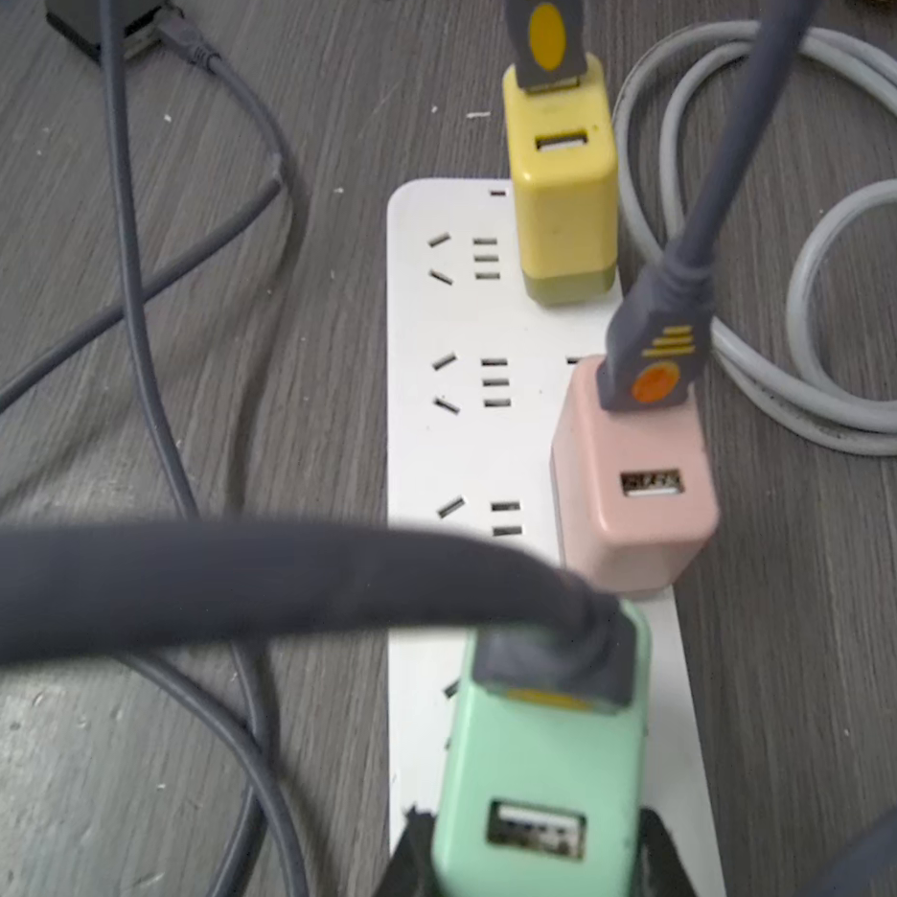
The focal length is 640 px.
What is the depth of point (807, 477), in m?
0.214
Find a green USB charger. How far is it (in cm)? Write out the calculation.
Location: (573, 869)
Endpoints: (449, 749), (641, 777)
Size in the image = √((641 - 449)² + (777 - 749)²) = 194 px
Actual size ≈ 2.3 cm
Depth = focal length · actual size / size in the image = 640 · 2.3 / 194 = 7.6 cm
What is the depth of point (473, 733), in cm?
7.8
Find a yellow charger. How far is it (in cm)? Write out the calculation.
Location: (561, 135)
Endpoints: (511, 186), (616, 175)
Size in the image = √((616 - 511)² + (186 - 175)²) = 106 px
Actual size ≈ 2.6 cm
Depth = focal length · actual size / size in the image = 640 · 2.6 / 106 = 15.7 cm
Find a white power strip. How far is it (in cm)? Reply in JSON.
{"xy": [484, 351], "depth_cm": 19.2}
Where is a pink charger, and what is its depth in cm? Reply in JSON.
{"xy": [631, 466], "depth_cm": 13.3}
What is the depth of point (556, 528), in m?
0.169
